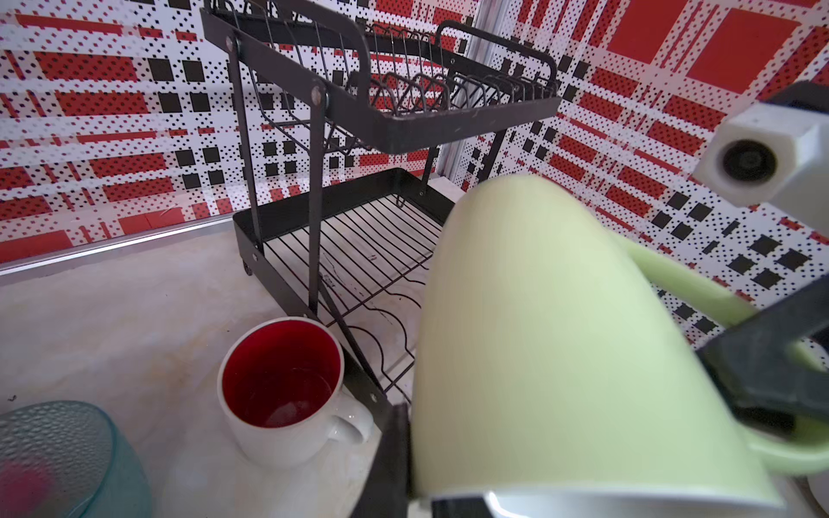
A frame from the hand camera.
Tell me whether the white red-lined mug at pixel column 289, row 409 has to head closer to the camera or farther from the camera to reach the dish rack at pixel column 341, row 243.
Farther.

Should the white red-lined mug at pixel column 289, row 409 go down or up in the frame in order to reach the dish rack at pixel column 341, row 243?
Up.

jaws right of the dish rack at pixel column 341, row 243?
Yes.

